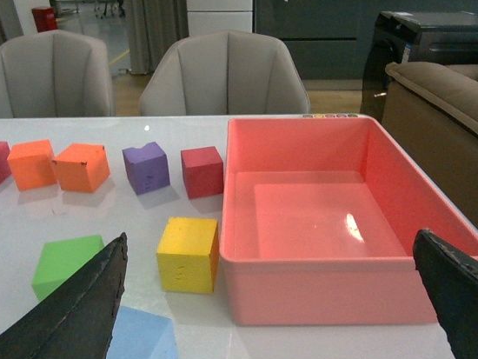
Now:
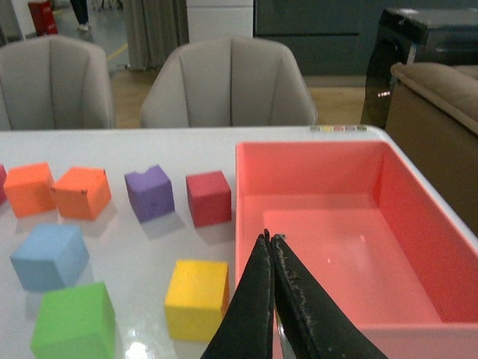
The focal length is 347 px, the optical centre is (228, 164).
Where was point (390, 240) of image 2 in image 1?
[375, 209]
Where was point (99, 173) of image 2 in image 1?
[98, 148]
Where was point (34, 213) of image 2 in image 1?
[35, 186]
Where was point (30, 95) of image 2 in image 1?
[33, 86]
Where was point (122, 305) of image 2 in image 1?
hidden
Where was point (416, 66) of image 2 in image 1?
[410, 65]
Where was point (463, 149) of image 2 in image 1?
[455, 142]
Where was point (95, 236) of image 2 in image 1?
[93, 205]
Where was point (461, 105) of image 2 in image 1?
[452, 100]
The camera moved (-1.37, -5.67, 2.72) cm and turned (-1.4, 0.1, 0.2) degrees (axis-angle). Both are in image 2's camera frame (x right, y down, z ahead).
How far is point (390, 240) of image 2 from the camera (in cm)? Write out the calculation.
In image 1: (375, 209)
Lens distortion: small
Without the rotation = (375, 209) rotated by (1.4, -0.1, -0.2) degrees = (374, 200)
Disparity in y = 200 - 240 = -40 px
Pixels from centre = 200 - 164 = 36 px
Depth = (focal length × move down - pixels from centre × move ahead) / disparity = (347 × (-5.67) - 36 × 2.72) / (-40) = (-1967.49 - 97.92) / (-40) = -2065.41 / (-40) = 51.6 cm
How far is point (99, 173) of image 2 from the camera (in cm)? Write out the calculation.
In image 1: (98, 148)
Lens distortion: small
Without the rotation = (98, 148) rotated by (1.4, -0.1, -0.2) degrees = (97, 140)
Disparity in y = 140 - 173 = -33 px
Pixels from centre = 140 - 164 = -24 px
Depth = (focal length × move down - pixels from centre × move ahead) / disparity = (347 × (-5.67) - (-24) × 2.72) / (-33) = (-1967.49 - (-65.28)) / (-33) = -1902.21 / (-33) = 57.6 cm
